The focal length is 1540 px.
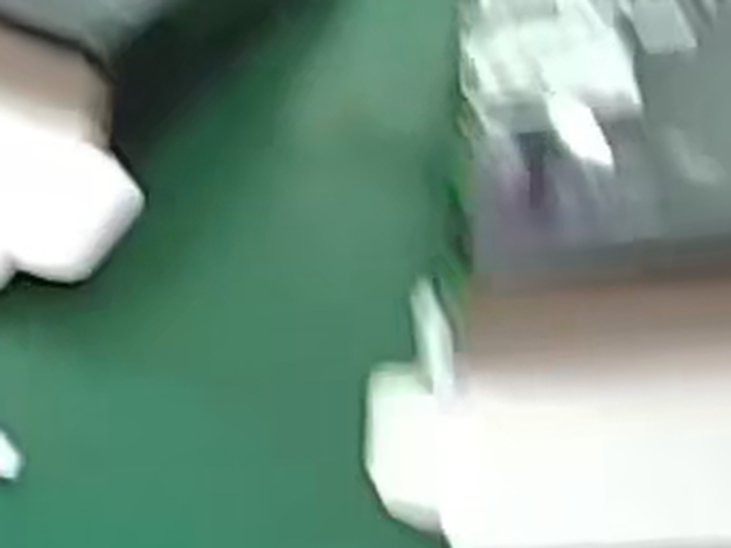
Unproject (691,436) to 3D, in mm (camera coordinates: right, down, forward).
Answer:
(107, 53, 511)

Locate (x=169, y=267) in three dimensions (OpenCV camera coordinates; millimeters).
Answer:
(-72, -2, 562)

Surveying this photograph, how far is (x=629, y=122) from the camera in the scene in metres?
0.537

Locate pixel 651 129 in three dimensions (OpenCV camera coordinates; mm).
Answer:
(100, -51, 538)

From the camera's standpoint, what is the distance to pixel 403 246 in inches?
22.25

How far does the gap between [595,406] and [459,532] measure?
6.3cm

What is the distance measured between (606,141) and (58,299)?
0.202 m

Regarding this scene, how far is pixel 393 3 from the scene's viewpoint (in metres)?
0.664

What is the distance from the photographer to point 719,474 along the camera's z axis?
19.78 inches

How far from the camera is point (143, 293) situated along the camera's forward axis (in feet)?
1.819

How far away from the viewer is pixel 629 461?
0.509 m

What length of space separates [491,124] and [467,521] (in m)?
0.140

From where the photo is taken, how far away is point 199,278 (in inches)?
22.02

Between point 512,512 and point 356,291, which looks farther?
point 356,291

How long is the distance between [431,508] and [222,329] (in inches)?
3.91

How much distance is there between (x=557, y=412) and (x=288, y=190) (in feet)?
0.450

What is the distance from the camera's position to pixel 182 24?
57.2 centimetres

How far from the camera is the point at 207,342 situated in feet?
1.780

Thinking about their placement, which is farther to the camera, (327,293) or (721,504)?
(327,293)

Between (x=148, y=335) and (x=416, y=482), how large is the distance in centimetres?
11.0
